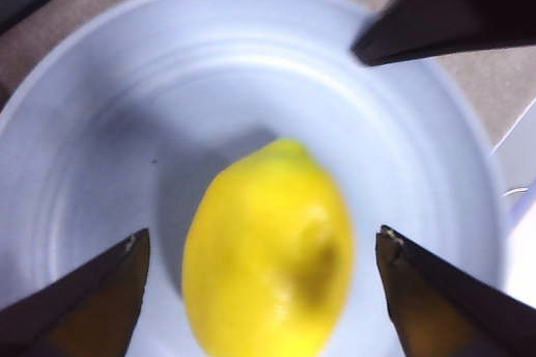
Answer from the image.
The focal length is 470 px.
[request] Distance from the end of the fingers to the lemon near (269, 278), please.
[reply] It's 0.9 in.
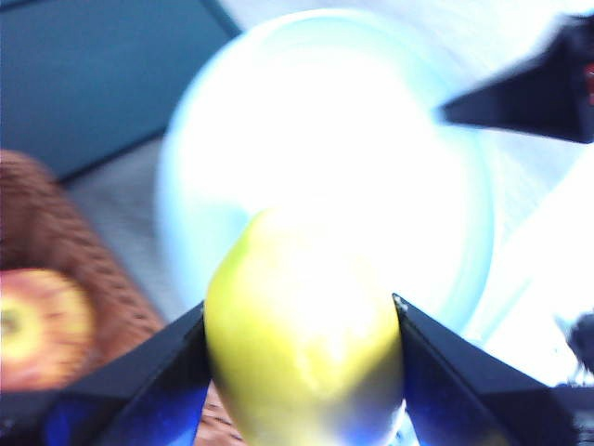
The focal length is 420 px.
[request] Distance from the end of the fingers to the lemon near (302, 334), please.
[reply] It's 1.7 in.
